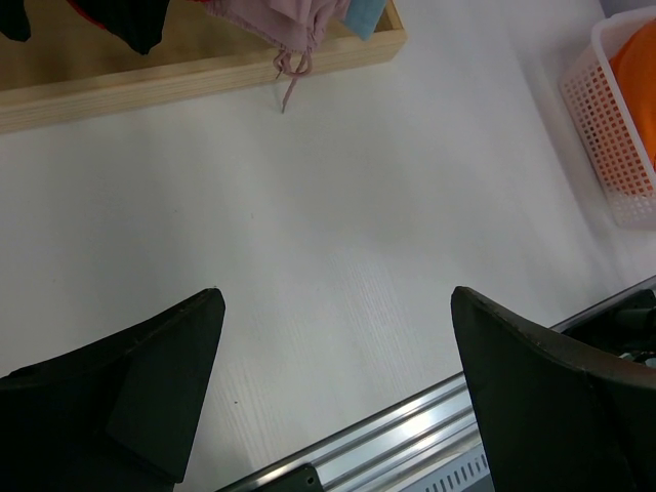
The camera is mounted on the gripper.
Operator: Depth of point (76, 167) from the viewer?
(A) 260 millimeters
(B) 430 millimeters
(C) 713 millimeters
(D) 157 millimeters
Robot: (B) 430 millimeters
Operator: Q: distance between point (76, 167) and point (308, 58)?
(A) 572 millimeters
(B) 825 millimeters
(C) 276 millimeters
(D) 397 millimeters
Robot: (C) 276 millimeters
Operator: How far from the camera would you say point (315, 385) is?
(A) 471 millimeters
(B) 248 millimeters
(C) 131 millimeters
Robot: (A) 471 millimeters
Operator: Is point (537, 366) further away from the camera than point (308, 58)?
(A) No
(B) Yes
Robot: (A) No
Operator: Would you say point (463, 434) or point (40, 241) is farther from the camera?
(A) point (40, 241)
(B) point (463, 434)
Robot: (B) point (463, 434)
